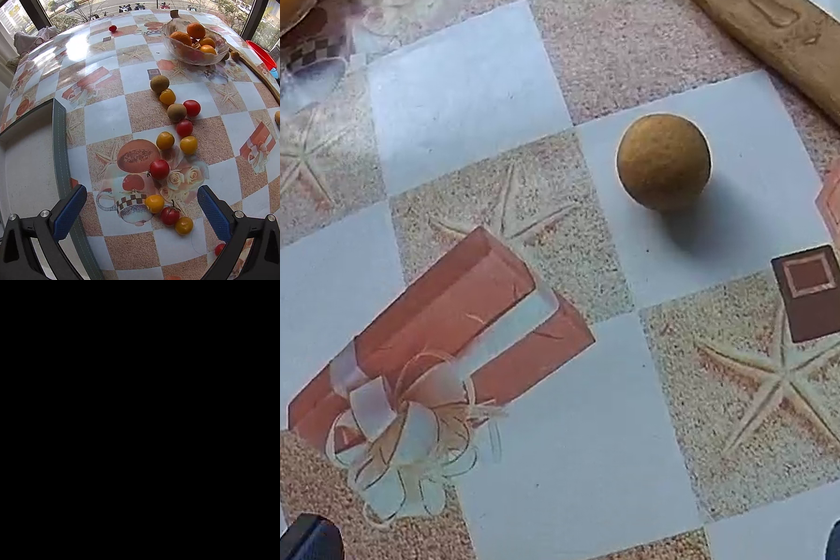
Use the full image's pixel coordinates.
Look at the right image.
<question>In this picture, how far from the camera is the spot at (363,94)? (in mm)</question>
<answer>205 millimetres</answer>
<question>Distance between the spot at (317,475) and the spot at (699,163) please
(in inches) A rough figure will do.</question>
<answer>6 inches</answer>
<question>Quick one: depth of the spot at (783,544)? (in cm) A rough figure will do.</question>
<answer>14 centimetres</answer>
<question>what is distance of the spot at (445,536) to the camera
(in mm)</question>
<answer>157 millimetres</answer>
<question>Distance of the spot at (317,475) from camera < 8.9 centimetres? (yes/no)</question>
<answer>no</answer>
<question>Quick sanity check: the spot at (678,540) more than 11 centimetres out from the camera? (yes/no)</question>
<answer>yes</answer>
